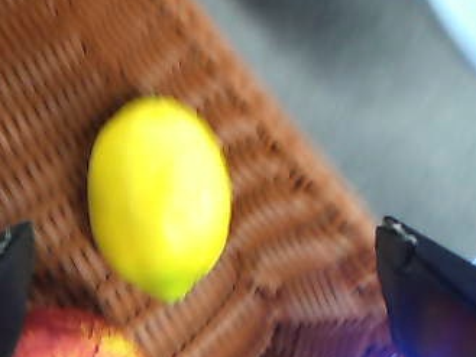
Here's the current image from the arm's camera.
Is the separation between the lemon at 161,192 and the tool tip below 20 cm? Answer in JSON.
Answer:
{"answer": true}
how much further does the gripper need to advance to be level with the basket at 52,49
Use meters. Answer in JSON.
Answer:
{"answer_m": 0.188}
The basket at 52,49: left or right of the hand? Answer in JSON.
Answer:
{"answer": "left"}
